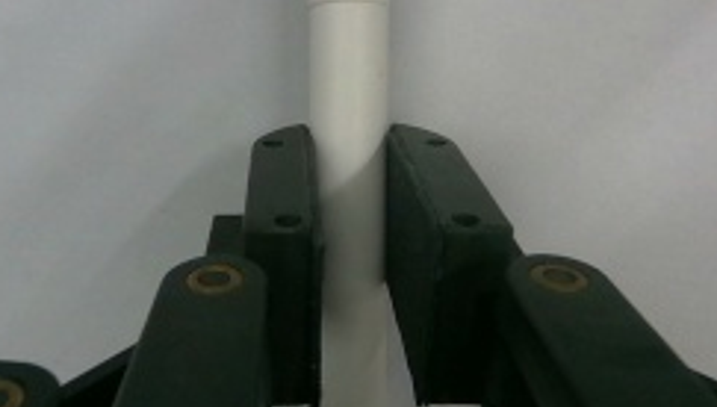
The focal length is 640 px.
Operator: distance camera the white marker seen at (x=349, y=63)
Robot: ~0.095 meters
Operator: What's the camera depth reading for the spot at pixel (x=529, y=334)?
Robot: ~0.070 meters
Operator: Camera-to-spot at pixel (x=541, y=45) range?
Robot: ~0.117 meters
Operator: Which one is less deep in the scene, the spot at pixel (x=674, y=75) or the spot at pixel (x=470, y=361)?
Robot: the spot at pixel (x=470, y=361)
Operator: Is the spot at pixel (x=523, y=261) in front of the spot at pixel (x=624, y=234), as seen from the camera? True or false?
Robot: true
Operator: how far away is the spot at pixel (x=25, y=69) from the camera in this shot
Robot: ~0.117 meters
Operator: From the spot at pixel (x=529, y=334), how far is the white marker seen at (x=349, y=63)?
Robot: ~0.047 meters
